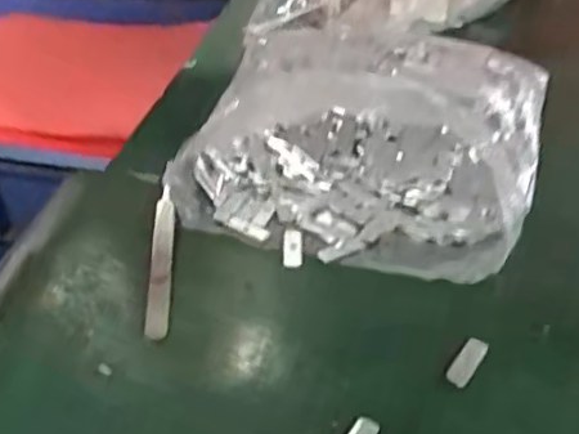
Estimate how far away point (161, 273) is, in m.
0.344
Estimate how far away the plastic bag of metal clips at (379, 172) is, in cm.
39.4
